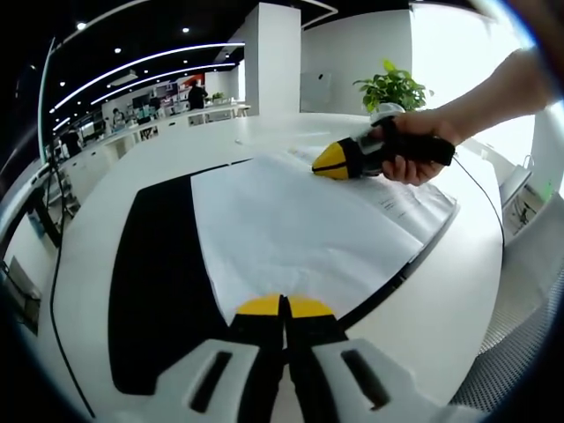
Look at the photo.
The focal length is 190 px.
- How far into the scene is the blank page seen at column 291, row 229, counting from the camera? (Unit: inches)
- 7.0 in.
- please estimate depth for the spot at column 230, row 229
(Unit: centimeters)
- Roughly 18.1 cm.
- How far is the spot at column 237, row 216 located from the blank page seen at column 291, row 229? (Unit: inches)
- Roughly 2.5 in.
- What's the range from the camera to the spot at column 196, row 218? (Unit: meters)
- I'd estimate 0.198 m.
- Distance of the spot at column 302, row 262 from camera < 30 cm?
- Yes.
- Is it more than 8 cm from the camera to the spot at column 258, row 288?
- Yes.
